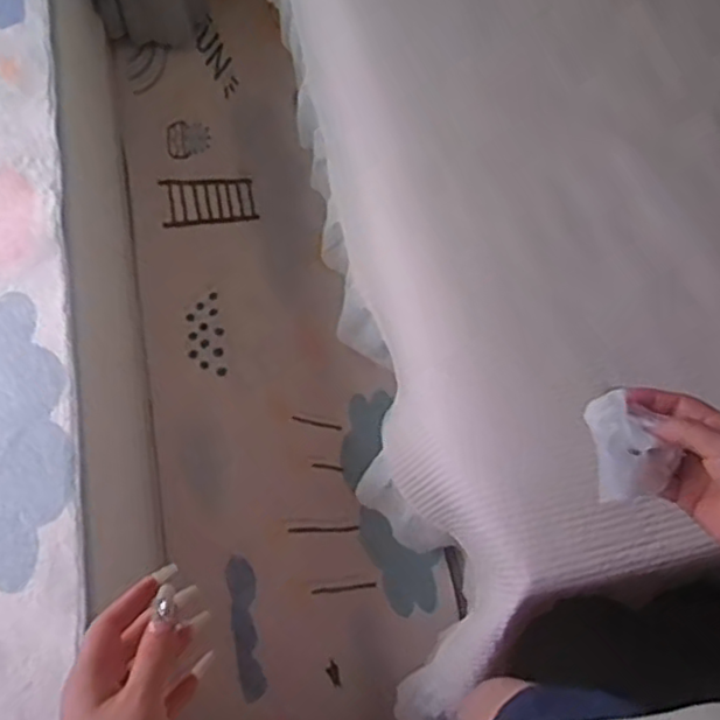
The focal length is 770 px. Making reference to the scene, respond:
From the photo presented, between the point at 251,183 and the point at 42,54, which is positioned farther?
the point at 251,183

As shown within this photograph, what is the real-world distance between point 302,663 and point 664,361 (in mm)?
831

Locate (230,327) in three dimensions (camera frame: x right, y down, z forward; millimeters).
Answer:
(-293, -74, 1733)

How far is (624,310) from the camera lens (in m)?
1.104

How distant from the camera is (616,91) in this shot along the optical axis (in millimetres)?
1264

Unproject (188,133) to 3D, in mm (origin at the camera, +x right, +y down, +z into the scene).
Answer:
(-453, -597, 2021)

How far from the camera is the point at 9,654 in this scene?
85.2 centimetres

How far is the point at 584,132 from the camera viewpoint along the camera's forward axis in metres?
1.261

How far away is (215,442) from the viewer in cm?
158.7

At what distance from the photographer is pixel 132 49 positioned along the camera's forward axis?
6.921ft

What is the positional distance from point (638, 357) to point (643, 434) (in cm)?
59.8

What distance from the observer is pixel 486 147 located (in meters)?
1.276

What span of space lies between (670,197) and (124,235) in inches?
46.58

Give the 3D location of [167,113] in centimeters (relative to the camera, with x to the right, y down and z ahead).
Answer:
(-51.7, -66.1, 205.5)

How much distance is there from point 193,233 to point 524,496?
1.153 metres

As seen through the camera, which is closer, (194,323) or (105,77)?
(194,323)

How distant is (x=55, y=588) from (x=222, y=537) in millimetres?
615

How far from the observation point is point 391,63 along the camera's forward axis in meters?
1.317

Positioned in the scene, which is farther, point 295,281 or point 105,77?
point 105,77

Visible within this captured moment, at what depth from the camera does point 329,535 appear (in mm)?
1522

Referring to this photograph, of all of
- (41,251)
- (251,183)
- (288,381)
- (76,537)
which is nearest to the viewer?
(76,537)

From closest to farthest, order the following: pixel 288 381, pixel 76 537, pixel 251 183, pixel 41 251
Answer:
pixel 76 537 → pixel 41 251 → pixel 288 381 → pixel 251 183

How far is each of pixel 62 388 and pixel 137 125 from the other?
1217 mm
